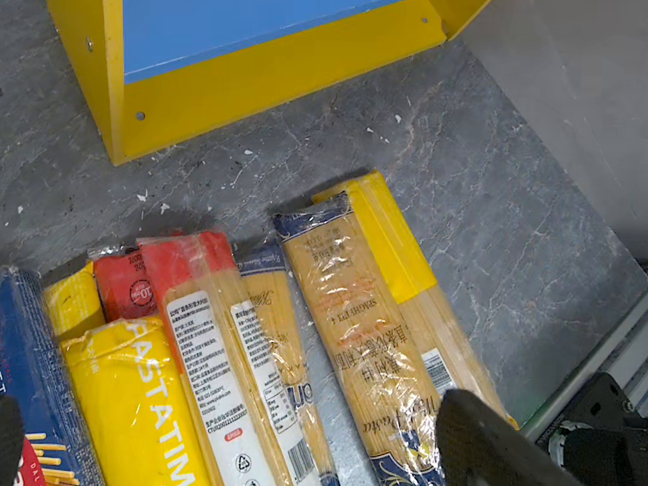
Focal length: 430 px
Is the surface at [636, 107] in front of the surface at [299, 317], as seen from the camera?
(a) No (b) Yes
(a)
In terms of depth, which comes first from the camera: the surface at [570, 88] or the surface at [144, 472]?
(a) the surface at [570, 88] (b) the surface at [144, 472]
(b)
Now determine: the surface at [59, 390] or the surface at [272, 186], which is farther from the camera?
(a) the surface at [59, 390] (b) the surface at [272, 186]
(b)
distance camera the surface at [235, 457]
(a) 31.9 cm (b) 22.0 cm
(a)
Q: distance between the surface at [59, 390] and the surface at [299, 317]?
(a) 11.1 cm (b) 5.5 cm (c) 22.5 cm (d) 45.6 cm
(c)
what is distance between the surface at [570, 88] and the surface at [636, 107]
(a) 7.4 cm (b) 14.5 cm
(a)
